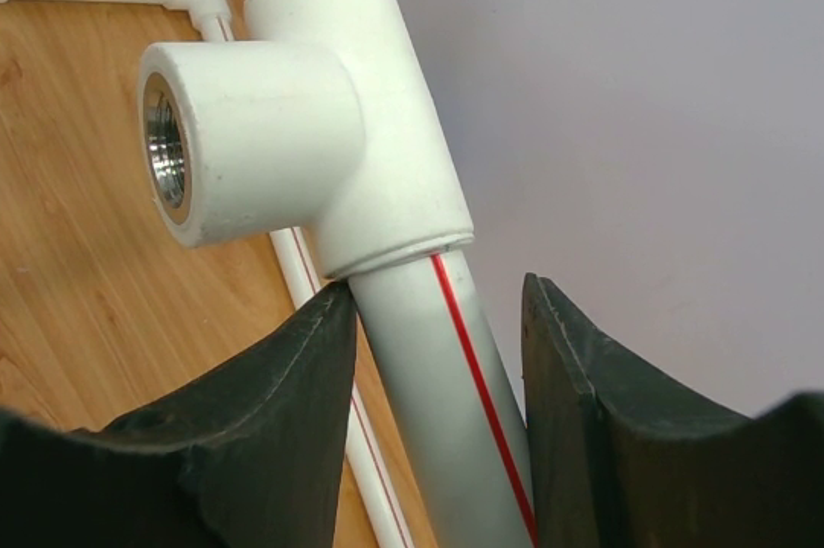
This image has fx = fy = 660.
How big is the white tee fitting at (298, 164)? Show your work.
Actual span: about 6.0 cm
Endpoints: (246, 3), (336, 278)
Span in the image = sqrt((336 - 246)^2 + (278 - 3)^2) = 289 px
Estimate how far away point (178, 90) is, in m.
0.107
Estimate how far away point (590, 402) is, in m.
0.077
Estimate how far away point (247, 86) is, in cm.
11.2
